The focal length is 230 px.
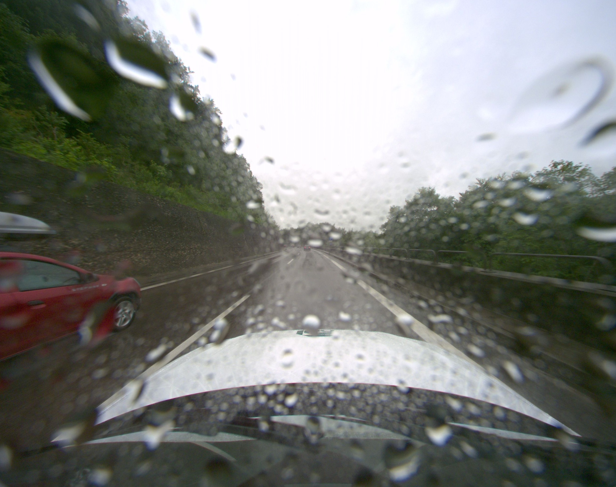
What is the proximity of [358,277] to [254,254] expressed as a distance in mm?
21932

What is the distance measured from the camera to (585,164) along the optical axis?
13.8 metres

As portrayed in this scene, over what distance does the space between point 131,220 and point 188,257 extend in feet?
14.1

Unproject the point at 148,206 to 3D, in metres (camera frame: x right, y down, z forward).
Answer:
(-8.34, -1.79, 11.76)

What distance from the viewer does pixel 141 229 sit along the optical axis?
10.8 m

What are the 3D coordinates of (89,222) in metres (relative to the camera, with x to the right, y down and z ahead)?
(-8.05, -0.69, 8.30)

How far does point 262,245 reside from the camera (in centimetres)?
3717

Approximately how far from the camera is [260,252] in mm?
33679

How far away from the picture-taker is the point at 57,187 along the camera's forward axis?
7.57 meters

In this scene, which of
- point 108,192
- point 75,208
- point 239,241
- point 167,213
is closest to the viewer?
point 75,208

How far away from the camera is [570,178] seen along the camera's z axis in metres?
13.6

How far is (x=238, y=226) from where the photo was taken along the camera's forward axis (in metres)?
27.4

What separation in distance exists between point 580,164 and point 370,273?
14.1 m

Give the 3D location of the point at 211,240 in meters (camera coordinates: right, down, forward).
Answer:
(-7.95, -0.16, 18.17)

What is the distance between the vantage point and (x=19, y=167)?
667 cm

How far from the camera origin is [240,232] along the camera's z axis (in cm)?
2724

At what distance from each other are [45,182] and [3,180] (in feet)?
3.31

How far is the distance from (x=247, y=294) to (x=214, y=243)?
12837mm

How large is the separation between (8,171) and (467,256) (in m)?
31.9

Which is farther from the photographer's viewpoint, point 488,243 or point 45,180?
point 488,243

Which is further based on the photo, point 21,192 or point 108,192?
point 108,192

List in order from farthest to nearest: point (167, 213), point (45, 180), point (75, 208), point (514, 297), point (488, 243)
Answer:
1. point (488, 243)
2. point (167, 213)
3. point (75, 208)
4. point (45, 180)
5. point (514, 297)

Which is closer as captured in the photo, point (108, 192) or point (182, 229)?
point (108, 192)
